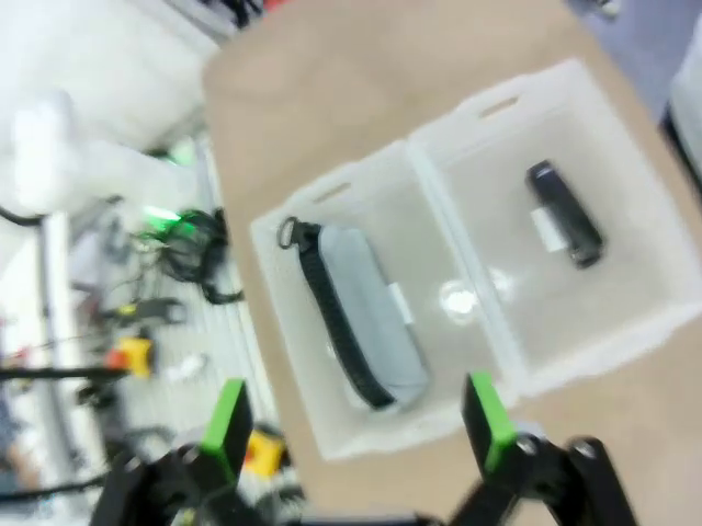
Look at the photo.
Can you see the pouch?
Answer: Yes
